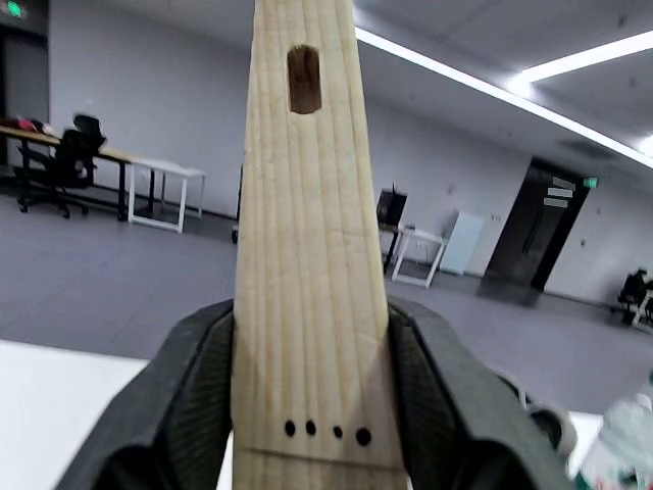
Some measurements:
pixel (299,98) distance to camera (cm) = 10.6
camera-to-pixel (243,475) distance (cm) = 7.3
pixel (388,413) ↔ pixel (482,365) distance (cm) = 2.5
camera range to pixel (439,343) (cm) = 6.8
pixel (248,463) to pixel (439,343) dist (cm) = 5.3
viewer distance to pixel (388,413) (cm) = 7.4
